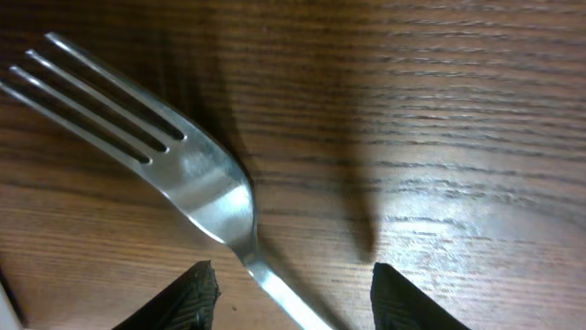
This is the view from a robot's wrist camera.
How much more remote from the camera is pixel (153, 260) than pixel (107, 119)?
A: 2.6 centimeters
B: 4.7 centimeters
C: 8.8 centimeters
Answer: A
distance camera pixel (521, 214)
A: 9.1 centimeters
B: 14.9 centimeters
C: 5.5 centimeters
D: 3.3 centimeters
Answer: A
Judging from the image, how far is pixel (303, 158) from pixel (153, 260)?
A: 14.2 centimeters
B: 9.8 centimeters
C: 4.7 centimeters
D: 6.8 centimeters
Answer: D
